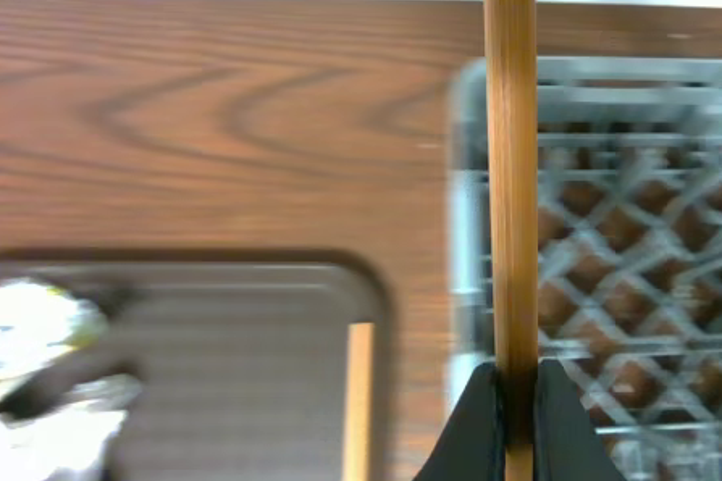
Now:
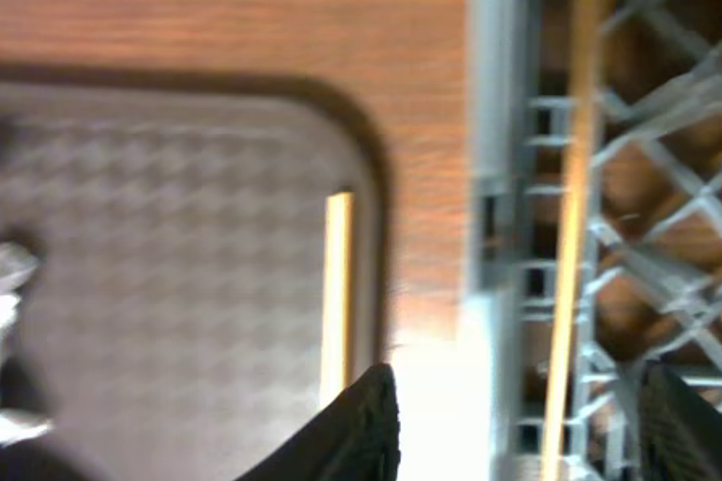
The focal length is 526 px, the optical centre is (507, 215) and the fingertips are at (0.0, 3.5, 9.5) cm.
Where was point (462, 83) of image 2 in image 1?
[441, 250]
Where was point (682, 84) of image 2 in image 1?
[569, 241]
